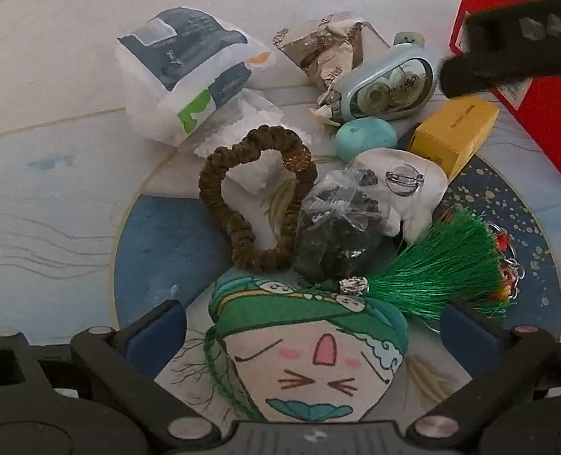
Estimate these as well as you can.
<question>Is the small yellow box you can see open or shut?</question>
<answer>It looks shut</answer>
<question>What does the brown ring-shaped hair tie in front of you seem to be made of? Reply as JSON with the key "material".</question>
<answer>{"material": "fabric"}</answer>
<question>The face-printed pouch located at (313, 358) is how far from the green tassel located at (442, 268)?</question>
<answer>9.1 cm</answer>
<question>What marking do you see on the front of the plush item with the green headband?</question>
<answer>A cartoon face</answer>
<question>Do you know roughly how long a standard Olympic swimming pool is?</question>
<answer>A standard Olympic swimming pool is 50 metres long.</answer>
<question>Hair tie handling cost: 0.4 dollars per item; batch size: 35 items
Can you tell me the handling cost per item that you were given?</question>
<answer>0.4 dollars per item</answer>
